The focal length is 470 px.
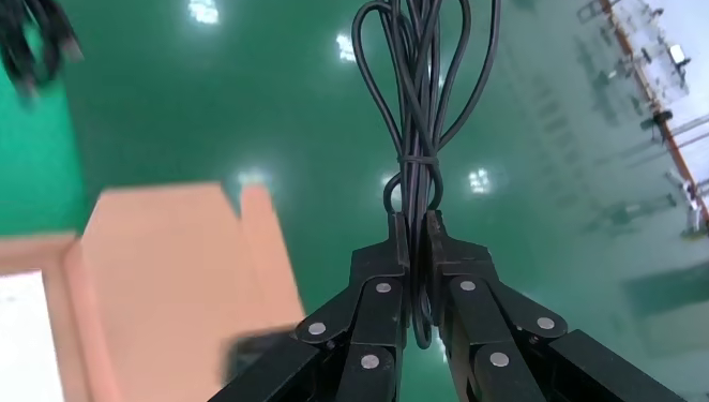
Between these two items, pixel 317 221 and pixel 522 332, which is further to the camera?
pixel 317 221

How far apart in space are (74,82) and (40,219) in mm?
179

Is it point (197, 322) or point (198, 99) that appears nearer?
point (197, 322)

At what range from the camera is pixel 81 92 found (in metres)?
0.581

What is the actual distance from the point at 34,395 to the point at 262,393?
1.557 feet

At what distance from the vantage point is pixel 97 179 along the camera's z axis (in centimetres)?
55.3

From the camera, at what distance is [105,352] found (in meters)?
0.451

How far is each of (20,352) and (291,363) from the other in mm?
476

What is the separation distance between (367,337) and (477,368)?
23 millimetres

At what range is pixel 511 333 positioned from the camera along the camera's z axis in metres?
0.094

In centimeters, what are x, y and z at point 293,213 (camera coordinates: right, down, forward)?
(-8.8, 2.0, 69.5)

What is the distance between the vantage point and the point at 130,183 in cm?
57.4

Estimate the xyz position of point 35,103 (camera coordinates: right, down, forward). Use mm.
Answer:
(-351, -107, 543)

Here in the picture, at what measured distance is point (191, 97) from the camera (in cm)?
67.4

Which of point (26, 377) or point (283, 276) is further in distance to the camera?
point (283, 276)

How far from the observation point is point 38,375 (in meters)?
0.446

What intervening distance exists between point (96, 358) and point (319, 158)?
43.0 cm

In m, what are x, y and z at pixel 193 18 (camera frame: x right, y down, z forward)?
(-0.241, -0.274, 0.733)

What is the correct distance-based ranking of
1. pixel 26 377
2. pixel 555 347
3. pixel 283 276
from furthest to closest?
pixel 283 276 > pixel 26 377 > pixel 555 347

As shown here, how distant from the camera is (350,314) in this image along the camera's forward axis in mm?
108

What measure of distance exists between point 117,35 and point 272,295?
398 mm

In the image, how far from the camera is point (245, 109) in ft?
2.375

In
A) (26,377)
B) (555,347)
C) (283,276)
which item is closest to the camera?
(555,347)
